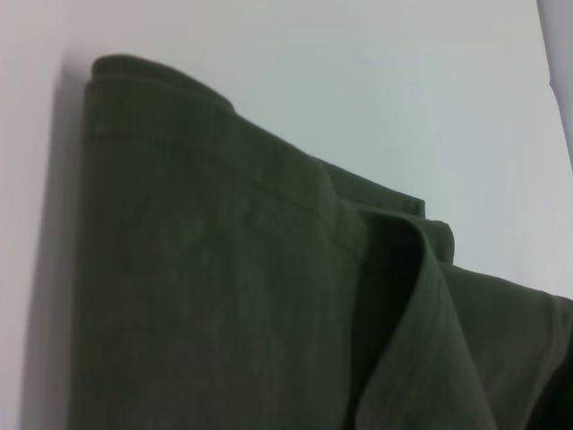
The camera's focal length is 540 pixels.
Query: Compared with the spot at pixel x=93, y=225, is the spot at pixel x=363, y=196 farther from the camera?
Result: Yes.
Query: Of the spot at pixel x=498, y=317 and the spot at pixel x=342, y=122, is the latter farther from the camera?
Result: Yes.
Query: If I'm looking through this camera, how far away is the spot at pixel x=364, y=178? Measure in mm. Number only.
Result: 285
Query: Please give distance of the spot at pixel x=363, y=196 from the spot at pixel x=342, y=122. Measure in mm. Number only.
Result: 43
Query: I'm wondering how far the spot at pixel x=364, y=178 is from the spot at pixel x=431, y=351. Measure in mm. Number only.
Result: 113
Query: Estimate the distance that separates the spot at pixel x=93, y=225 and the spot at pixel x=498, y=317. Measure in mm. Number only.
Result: 177
